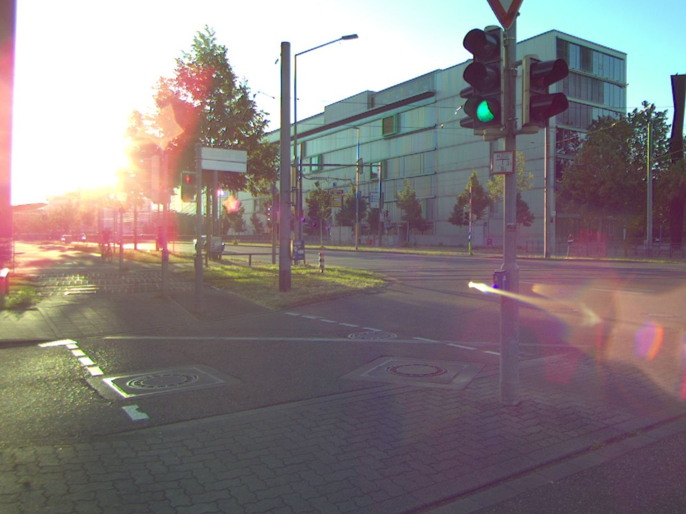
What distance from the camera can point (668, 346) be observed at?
6578 millimetres

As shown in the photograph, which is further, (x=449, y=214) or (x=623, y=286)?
(x=449, y=214)

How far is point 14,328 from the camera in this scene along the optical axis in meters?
9.10

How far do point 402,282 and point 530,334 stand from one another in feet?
26.4

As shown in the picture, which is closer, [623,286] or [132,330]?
[132,330]

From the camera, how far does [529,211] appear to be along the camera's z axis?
64.7m

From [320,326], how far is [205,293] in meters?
5.48

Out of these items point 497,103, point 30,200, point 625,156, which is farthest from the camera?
point 30,200

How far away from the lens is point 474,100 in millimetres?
4691

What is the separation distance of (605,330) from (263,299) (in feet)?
24.5

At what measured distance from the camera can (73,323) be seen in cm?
995

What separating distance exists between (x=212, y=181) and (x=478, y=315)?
23591 mm

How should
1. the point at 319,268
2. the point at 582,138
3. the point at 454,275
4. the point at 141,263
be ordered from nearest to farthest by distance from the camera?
the point at 454,275 → the point at 319,268 → the point at 141,263 → the point at 582,138

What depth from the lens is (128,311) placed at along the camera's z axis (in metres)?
11.2

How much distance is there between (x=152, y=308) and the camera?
11.7m

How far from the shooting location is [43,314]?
10770 millimetres

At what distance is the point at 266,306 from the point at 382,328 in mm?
3906

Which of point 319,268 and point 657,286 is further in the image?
point 319,268

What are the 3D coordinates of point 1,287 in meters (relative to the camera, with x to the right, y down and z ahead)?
(-8.28, 0.69, 13.63)

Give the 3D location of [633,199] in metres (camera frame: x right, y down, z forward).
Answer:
(31.94, -6.09, 59.82)

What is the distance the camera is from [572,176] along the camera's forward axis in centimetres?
5523

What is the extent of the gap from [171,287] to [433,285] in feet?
23.2

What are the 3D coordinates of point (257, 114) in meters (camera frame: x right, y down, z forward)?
(-5.36, -8.59, 34.42)
